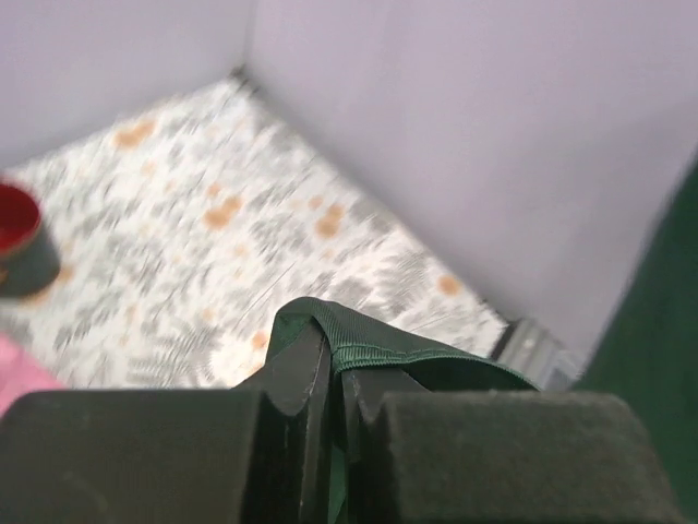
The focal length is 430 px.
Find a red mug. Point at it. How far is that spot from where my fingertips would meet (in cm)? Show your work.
Where the fingertips would meet: pixel (336, 317), depth ≈ 14.9 cm
Red mug: pixel (29, 262), depth ≈ 47.9 cm
Ahead = object depth − fingertip depth = 47.9 − 14.9 = 33.0 cm
Right of the fingertips ≈ -35.1 cm
Down from the fingertips ≈ -2.2 cm
Distance = √(ahead² + right² + down²) = √(33.0² + (-35.1)² + (-2.2)²) = 48.2 cm
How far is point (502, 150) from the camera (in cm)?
63.5
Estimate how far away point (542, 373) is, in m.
0.74
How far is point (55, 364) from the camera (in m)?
0.50
